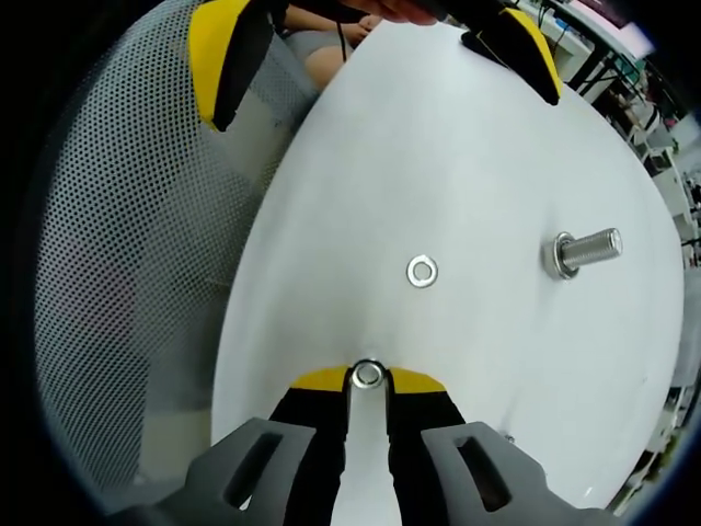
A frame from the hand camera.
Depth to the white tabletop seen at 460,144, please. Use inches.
Roughly 6.0 in.
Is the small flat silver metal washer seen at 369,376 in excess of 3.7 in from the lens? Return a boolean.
True
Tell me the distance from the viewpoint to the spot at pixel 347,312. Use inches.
Roughly 5.4 in.
